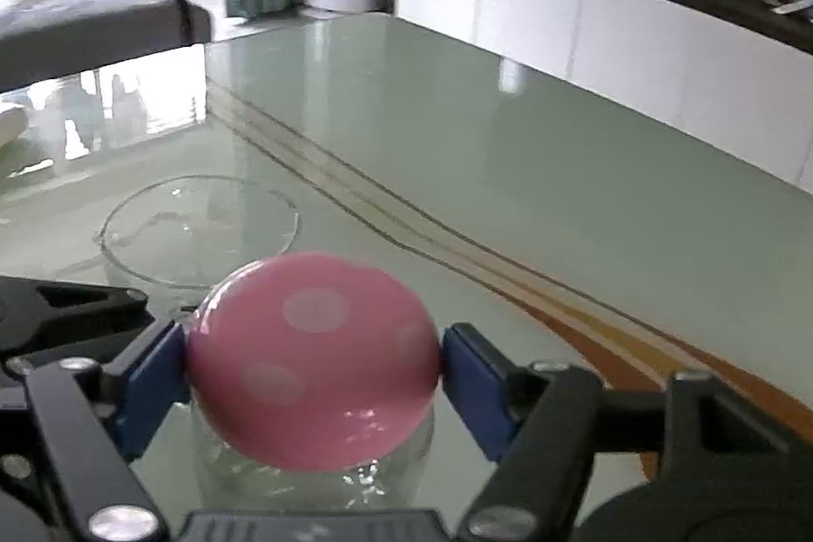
I'd like to know the width of the pink dotted cap seen at [310, 354]. Round it.
around 0.05 meters
